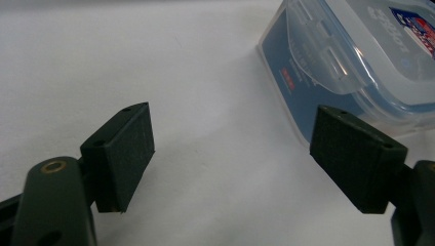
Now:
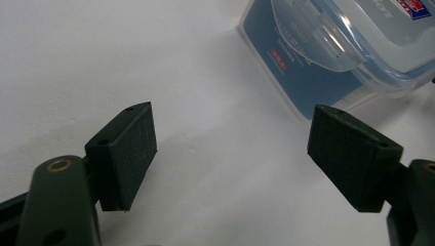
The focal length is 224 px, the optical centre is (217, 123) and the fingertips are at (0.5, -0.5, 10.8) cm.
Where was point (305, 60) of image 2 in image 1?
[311, 82]
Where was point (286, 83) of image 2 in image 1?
[292, 102]
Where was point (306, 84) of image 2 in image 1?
[310, 103]
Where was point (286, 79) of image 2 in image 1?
[292, 98]
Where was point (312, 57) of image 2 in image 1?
[317, 78]
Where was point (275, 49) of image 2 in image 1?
[286, 68]
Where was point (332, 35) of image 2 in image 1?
[337, 57]
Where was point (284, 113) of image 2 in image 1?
[288, 131]
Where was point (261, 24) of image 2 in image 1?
[277, 43]
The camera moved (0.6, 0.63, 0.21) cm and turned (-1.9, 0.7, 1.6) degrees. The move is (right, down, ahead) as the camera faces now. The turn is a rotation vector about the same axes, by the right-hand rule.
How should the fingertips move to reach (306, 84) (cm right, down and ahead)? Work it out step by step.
Match in image 1: (310, 103)
Lens distortion: small
Without the rotation = (310, 103) rotated by (1.9, -0.7, -1.6) degrees = (306, 93)
Parallax in y = 93 - 84 = 9 px, too small to triangulate
Depth ≈ 16.1 cm
Right of the camera = (x - centre x) × depth / focal length = (306 - 217) × 16.1 / 224 = 6.4 cm
Down from the camera = (y - centre y) × depth / focal length = (84 - 123) × 16.1 / 224 = -2.8 cm
From the fingertips = (right, down, depth) - fingertips = (6.4, -2.8, 16.1) - (0.5, -0.5, 10.8) = (5.9, -2.3, 5.3) cm
If I closed now, would that point be between the fingertips? no
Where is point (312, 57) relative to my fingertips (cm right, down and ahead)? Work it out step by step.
Match in image 1: (317, 78)
Lens distortion: small
Without the rotation = (317, 78) rotated by (1.9, -0.7, -1.6) degrees = (313, 68)
Parallax in y = 68 - 57 = 11 px
Pixels from centre = 68 - 123 = -55 px
Depth = (focal length × move down - pixels from centre × move ahead) / parallax = (224 × 0.63 - (-55) × 0.21) / 11 = (141.12 - (-11.55)) / 11 = 152.67 / 11 = 13.9 cm
Right of the camera = (x - centre x) × depth / focal length = (312 - 217) × 13.9 / 224 = 5.9 cm
Down from the camera = (y - centre y) × depth / focal length = (57 - 123) × 13.9 / 224 = -4.1 cm
From the fingertips = (right, down, depth) - fingertips = (5.9, -4.1, 13.9) - (0.5, -0.5, 10.8) = (5.4, -3.6, 3.1) cm
If I closed now, would that point be between the fingertips? no
